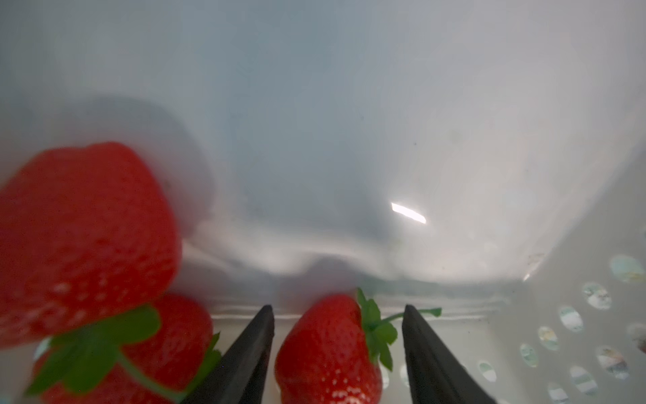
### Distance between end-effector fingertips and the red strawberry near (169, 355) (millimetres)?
It measures 58 millimetres.

